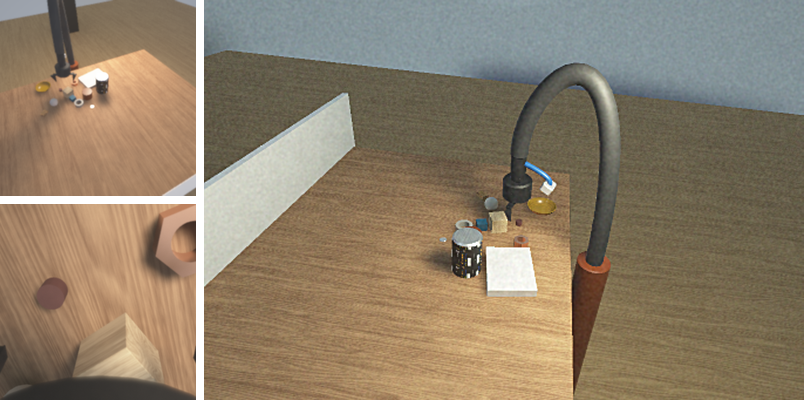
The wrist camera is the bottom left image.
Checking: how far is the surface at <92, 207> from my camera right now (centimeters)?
16.2 cm.
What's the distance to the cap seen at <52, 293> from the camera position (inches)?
7.0 in.
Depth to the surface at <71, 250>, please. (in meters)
0.176 m.
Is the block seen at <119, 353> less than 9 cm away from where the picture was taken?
No.
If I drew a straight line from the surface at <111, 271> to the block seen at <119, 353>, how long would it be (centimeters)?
5.9 cm.
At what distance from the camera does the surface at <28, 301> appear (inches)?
7.8 in.
